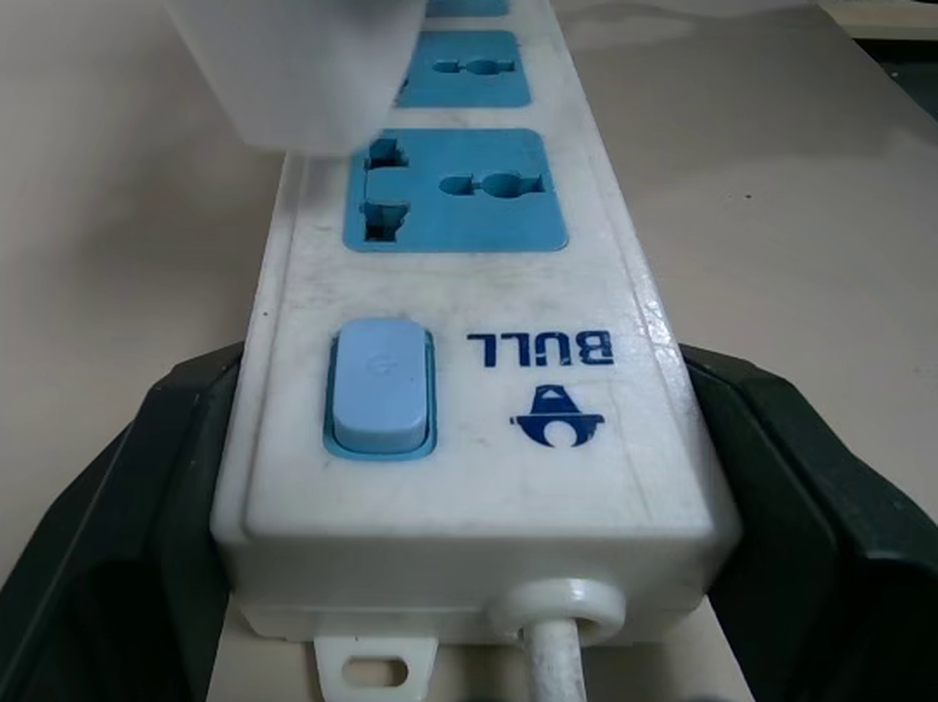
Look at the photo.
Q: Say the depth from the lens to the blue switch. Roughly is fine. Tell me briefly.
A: Estimated at 8 cm.
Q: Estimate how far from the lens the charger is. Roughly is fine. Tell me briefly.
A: It's roughly 7 cm from the lens.
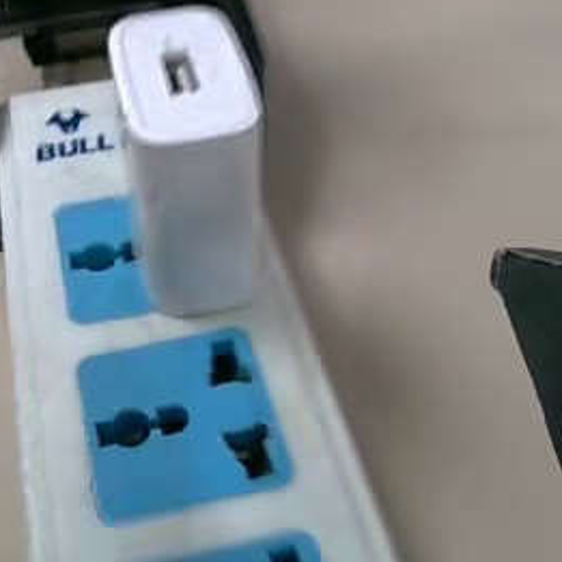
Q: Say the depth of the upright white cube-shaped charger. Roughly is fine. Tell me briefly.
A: Estimated at 15 cm.
